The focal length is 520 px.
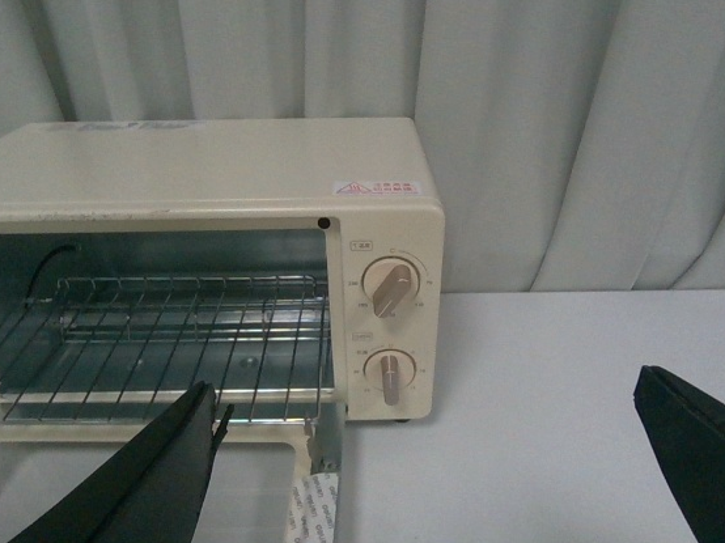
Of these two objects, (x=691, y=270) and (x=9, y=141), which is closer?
(x=9, y=141)

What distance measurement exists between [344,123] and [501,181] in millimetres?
171

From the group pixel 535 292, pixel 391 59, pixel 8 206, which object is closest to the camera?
pixel 8 206

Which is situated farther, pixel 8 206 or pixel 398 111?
pixel 398 111

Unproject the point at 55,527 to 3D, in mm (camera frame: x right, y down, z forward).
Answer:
(-38, 32, 65)

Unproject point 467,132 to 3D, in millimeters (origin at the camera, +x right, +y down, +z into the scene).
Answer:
(99, -130, 487)

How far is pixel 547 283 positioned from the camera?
59.7 cm

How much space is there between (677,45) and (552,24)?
3.99 inches

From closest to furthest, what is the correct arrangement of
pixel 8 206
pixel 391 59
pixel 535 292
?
1. pixel 8 206
2. pixel 391 59
3. pixel 535 292

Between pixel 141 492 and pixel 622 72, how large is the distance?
48.9cm

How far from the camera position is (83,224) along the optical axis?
0.309 m

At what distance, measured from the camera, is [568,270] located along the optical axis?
1.909 feet

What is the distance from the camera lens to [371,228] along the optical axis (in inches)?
12.38

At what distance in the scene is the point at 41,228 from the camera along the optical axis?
31.1cm

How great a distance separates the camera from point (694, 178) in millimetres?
523

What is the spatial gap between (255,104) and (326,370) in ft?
0.808

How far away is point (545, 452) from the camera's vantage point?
418mm

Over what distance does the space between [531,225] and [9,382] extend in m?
0.494

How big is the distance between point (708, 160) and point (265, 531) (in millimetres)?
525

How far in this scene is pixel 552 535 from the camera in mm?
357

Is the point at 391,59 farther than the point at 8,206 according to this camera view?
Yes

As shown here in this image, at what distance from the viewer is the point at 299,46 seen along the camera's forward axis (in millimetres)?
450

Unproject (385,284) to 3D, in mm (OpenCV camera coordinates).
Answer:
(15, 8, 334)
